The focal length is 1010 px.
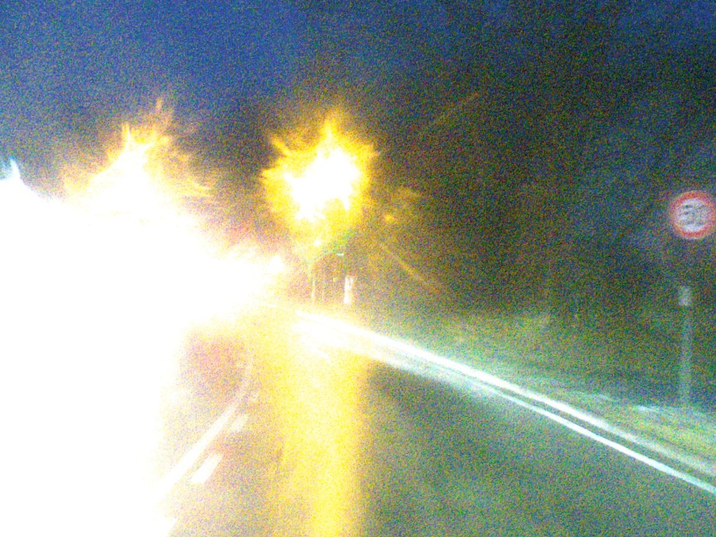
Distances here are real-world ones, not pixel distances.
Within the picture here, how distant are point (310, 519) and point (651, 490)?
2.72m

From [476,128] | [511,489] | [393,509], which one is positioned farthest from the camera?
[476,128]

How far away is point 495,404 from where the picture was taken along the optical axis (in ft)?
46.7

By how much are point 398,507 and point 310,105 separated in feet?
71.3

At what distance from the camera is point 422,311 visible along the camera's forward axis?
29701 millimetres

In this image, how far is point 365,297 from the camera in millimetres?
40066

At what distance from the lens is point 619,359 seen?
25957 millimetres

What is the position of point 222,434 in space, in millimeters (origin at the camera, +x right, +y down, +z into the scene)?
(-1478, 1734, 11139)

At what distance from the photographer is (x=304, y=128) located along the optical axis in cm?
2617

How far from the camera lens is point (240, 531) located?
6577 millimetres

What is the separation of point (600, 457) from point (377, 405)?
4.70 metres

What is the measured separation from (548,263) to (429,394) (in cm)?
1087

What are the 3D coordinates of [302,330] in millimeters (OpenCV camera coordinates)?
(-3938, 4127, 71523)

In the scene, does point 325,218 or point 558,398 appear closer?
point 558,398

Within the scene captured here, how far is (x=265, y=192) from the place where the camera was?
71260 mm

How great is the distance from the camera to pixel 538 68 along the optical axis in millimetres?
21243

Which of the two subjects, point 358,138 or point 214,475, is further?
point 358,138

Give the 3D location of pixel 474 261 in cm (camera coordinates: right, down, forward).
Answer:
(336, -19, 2902)

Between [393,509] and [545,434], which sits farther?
[545,434]

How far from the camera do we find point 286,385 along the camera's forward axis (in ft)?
54.6

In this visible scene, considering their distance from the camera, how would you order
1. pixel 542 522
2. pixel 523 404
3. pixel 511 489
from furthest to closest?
1. pixel 523 404
2. pixel 511 489
3. pixel 542 522

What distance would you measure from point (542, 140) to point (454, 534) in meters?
22.1

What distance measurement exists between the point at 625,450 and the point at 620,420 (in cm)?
171
